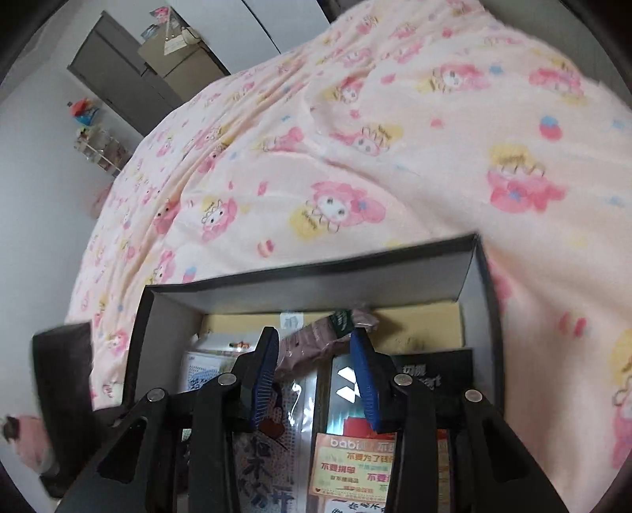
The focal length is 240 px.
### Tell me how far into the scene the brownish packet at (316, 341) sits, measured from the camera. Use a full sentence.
The distance from the camera to the brownish packet at (316, 341) is 17.1 cm.

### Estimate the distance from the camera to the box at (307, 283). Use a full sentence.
The box at (307, 283) has a depth from the camera of 15.6 cm.

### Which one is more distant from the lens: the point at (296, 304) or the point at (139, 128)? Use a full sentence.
Out of the point at (296, 304) and the point at (139, 128), the one further from the camera is the point at (139, 128).

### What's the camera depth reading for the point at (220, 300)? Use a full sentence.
Measured from the camera, the point at (220, 300) is 20.7 cm away.

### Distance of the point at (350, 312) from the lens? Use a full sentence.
The z-distance from the camera to the point at (350, 312) is 17.7 cm.

